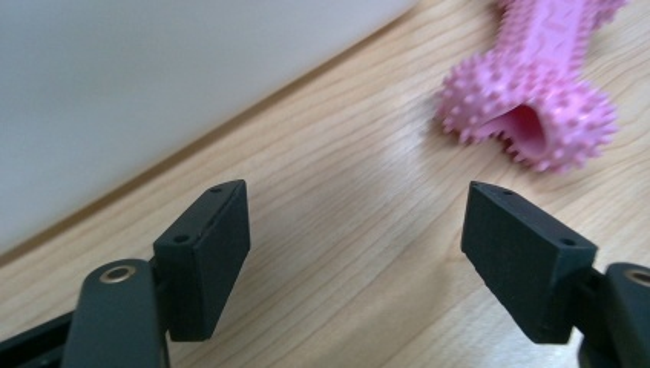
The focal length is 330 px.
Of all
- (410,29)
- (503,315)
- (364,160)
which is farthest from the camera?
(410,29)

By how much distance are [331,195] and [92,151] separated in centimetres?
8.0

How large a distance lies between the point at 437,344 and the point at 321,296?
3.8cm

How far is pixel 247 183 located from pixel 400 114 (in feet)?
0.231

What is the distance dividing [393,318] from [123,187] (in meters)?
0.107

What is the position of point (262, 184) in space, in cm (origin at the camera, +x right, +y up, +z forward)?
(-2.3, 0.0, 12.6)

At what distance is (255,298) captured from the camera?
0.107m

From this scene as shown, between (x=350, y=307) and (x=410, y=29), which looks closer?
(x=350, y=307)

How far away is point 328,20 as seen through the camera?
0.130 m

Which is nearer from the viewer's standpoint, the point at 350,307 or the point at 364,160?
the point at 350,307

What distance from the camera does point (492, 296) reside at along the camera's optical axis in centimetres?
10.8

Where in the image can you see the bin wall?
[154,85]

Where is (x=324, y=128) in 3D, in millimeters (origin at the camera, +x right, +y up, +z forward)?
(0, 23, 138)

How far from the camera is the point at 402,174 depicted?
0.422ft

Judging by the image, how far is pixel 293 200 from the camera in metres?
0.123

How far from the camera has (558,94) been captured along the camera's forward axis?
11.1cm

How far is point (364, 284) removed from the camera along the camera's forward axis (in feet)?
0.359

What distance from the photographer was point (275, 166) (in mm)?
129
